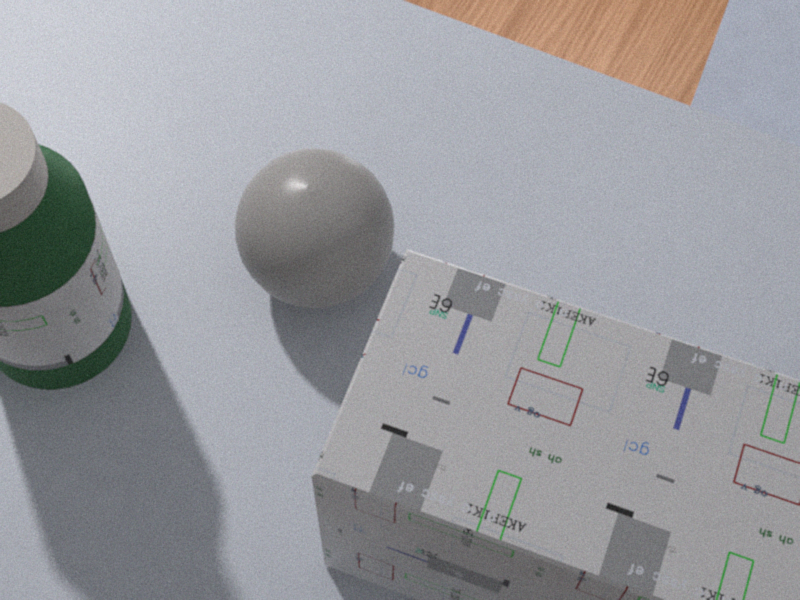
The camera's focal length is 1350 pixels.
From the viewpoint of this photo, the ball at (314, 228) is 37 cm away.
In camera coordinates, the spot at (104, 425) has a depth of 39 cm.
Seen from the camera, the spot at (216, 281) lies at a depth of 41 cm.
